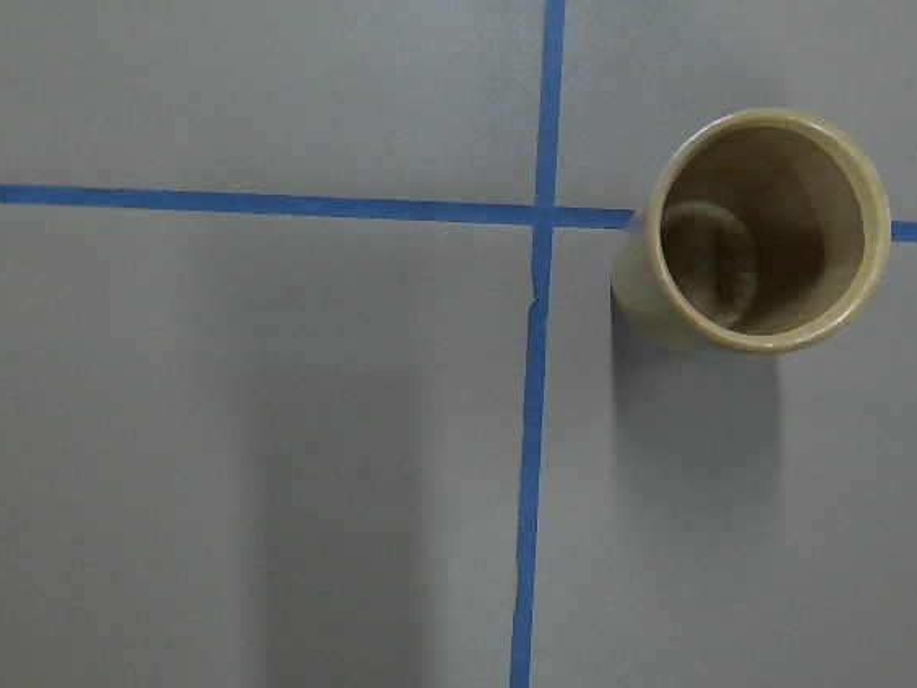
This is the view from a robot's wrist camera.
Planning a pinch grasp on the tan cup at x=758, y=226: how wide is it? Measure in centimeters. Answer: 8.2 centimeters
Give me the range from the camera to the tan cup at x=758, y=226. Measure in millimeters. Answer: 365 millimeters
